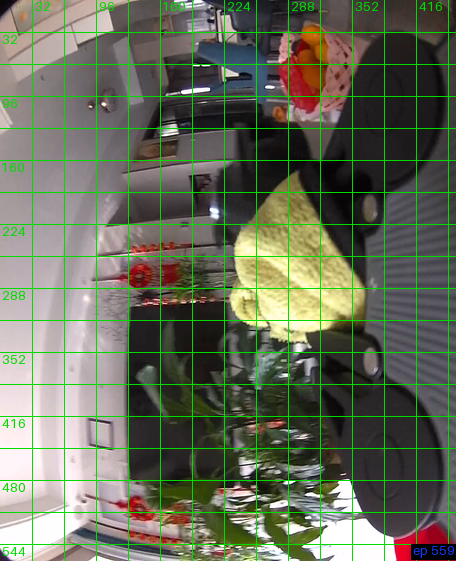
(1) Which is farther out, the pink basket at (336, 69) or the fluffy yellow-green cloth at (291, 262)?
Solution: pink basket
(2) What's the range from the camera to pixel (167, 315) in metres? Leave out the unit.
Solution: 2.40
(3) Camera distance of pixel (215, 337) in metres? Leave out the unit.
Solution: 2.30
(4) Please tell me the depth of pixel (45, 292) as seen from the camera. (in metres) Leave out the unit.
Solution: 2.16
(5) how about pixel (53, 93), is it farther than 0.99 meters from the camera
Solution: Yes.
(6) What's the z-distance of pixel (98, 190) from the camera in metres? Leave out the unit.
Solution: 2.89
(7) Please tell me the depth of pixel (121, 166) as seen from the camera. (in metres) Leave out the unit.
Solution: 3.36
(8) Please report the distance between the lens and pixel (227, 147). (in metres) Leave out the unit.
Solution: 3.53
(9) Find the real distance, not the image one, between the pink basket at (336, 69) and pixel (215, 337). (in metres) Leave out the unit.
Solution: 2.18
